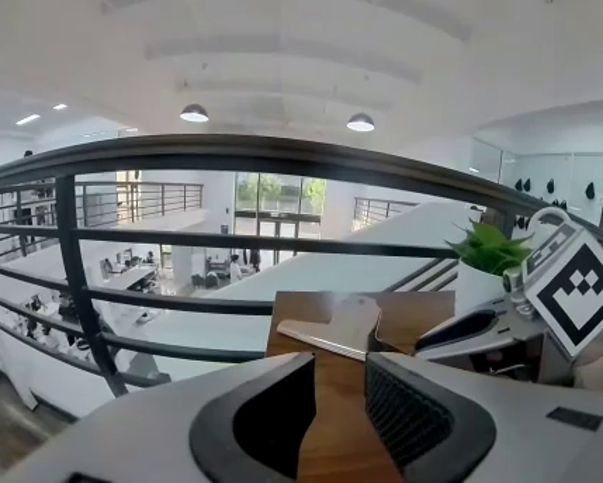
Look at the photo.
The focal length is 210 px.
Question: Let me know the depth of pixel (349, 149). Give it in meters. Round it.
Answer: 0.5 meters

Question: From the camera, how far is pixel (284, 96)?
[A] 4.7 meters
[B] 17.9 meters
[C] 9.2 meters
Answer: A

Question: Could you estimate how far pixel (458, 140) is from the camera?
[A] 18.1 meters
[B] 5.3 meters
[C] 2.9 meters
[D] 9.8 meters
Answer: C

